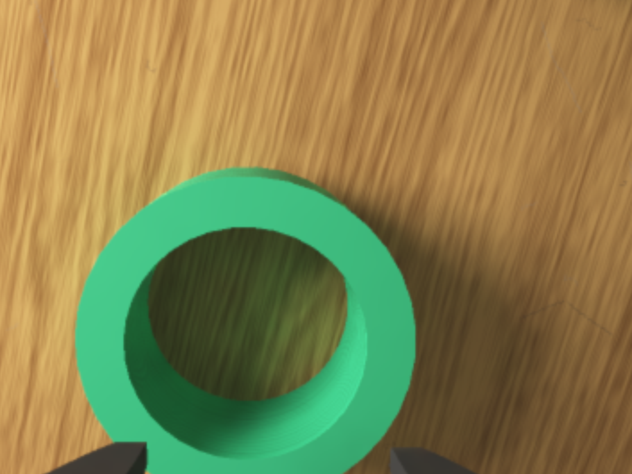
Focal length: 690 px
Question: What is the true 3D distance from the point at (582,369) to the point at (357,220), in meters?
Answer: 0.125

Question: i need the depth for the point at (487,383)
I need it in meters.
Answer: 0.272

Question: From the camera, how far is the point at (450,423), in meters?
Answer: 0.273

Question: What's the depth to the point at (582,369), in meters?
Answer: 0.274

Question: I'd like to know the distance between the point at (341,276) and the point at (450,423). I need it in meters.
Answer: 0.074

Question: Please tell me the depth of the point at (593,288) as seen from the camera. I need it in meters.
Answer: 0.269

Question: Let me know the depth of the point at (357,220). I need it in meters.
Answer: 0.208

